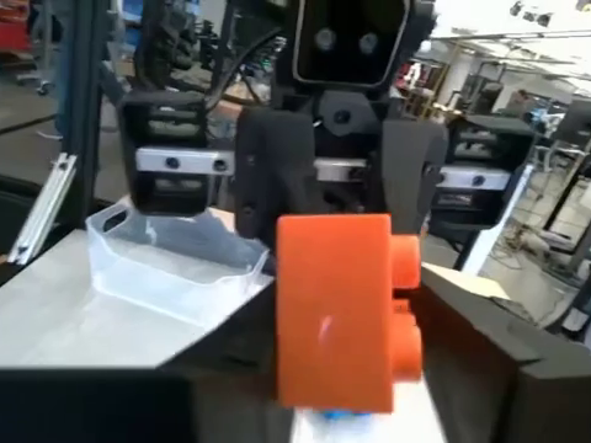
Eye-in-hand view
As for the spot at 341,329 and the spot at 42,164, the farther away is the spot at 42,164.
The spot at 20,106 has a depth from the camera of 3596 millimeters.
Looking at the spot at 56,176 and the spot at 5,46, the one further back is the spot at 5,46.
The distance between the lens and the spot at 249,308 is 80 millimeters.
